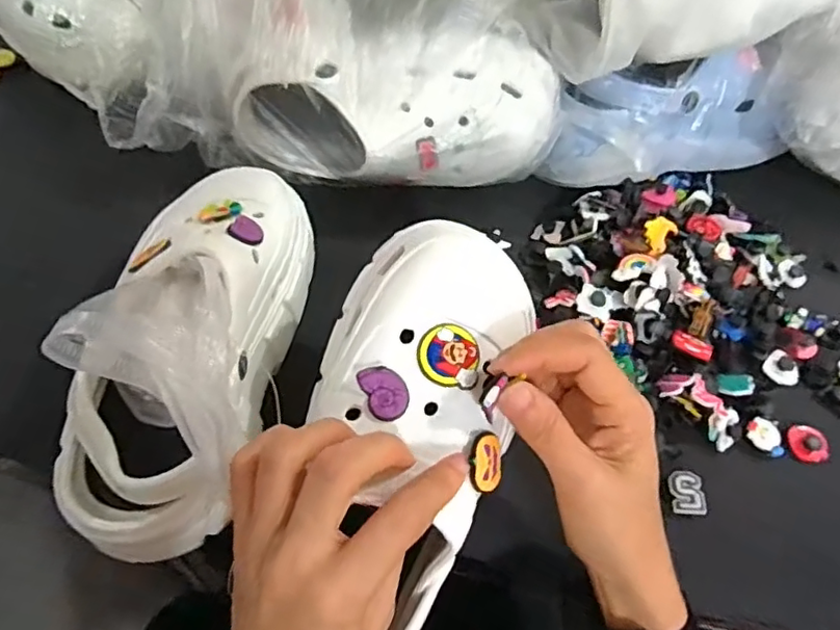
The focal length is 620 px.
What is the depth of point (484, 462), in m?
0.285
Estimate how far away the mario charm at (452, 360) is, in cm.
29.7
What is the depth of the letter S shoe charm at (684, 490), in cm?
38.1
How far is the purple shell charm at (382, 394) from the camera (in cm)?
29.4
